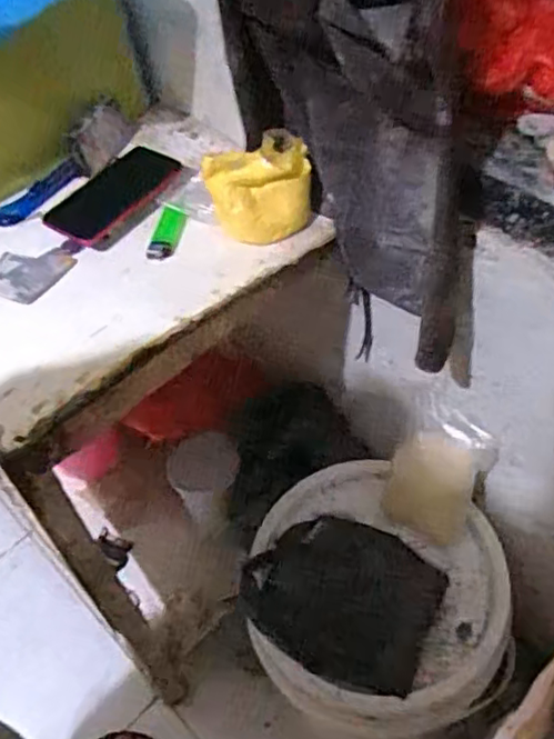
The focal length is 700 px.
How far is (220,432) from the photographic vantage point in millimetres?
1066

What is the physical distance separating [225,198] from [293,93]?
12.0cm

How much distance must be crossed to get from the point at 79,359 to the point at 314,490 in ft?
1.333

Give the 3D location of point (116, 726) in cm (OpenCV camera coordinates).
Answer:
(-24.7, 54.8, 111.3)

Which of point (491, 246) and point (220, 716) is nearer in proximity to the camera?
point (491, 246)

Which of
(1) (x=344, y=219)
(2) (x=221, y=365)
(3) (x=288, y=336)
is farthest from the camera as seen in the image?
(2) (x=221, y=365)

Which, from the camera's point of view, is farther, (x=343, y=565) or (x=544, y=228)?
(x=343, y=565)

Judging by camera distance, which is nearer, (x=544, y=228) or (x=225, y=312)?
(x=544, y=228)

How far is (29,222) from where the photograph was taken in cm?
75.8

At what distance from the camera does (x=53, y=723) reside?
1.133 metres

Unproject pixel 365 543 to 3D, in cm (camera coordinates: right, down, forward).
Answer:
(11.0, 21.4, 86.7)

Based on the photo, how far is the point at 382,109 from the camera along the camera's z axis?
1.947 ft

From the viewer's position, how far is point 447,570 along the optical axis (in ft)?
2.776

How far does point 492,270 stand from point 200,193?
336 millimetres

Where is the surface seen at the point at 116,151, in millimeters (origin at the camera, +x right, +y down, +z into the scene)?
(-186, -251, 802)

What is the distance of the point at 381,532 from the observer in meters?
0.878

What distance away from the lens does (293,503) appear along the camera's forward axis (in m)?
0.911

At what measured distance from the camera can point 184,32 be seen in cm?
78.3

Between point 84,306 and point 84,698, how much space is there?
0.764m

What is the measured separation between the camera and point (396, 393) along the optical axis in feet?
2.888

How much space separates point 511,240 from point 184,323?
1.010 ft

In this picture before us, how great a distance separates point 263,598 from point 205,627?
33.2cm

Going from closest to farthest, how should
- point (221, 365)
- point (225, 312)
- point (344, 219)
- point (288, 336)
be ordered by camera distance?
1. point (225, 312)
2. point (344, 219)
3. point (288, 336)
4. point (221, 365)
